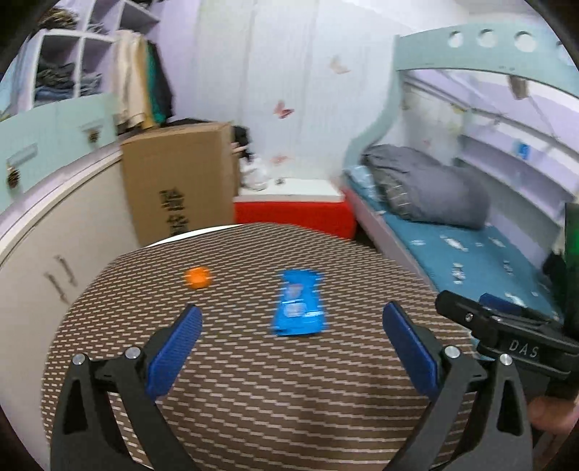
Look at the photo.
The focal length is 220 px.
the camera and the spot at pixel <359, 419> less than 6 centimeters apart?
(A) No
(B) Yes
A
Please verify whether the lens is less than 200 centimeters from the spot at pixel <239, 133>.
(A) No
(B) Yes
B
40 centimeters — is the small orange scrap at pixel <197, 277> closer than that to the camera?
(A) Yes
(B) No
A
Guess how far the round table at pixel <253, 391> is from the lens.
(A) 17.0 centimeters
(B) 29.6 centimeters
A
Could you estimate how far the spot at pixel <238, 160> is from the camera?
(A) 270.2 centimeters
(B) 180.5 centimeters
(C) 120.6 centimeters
C
